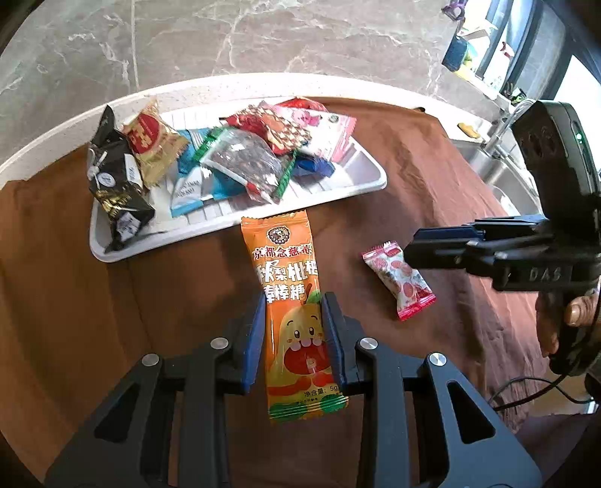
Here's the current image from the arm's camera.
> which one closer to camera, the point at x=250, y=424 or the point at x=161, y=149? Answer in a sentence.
Comparing how far the point at x=250, y=424 and the point at x=161, y=149 are from the camera, the nearer is the point at x=250, y=424.
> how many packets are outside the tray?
Two
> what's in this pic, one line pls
A dark gripper is at an orange snack packet on a brown cloth, with a white tray of wrapped snacks behind it and another handheld gripper at the right.
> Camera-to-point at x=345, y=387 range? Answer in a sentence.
The camera is separated from the point at x=345, y=387 by 0.064 m.
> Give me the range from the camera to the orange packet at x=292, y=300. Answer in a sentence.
The orange packet at x=292, y=300 appears at a camera distance of 0.121 m.
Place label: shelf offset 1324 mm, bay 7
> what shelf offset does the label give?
The shelf offset is 1324 mm.
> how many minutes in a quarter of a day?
A quarter of a day is 360 minutes.
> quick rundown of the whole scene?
A brown cloth covers a surface next to a grey marbled wall, and a white tray on it holds a pile of colourful snack packets. An orange packet sits between the near gripper's jaws, and a small red and pink packet lies on the cloth to its right. A hand holds another black gripper at the right, with a sink and tap behind it.
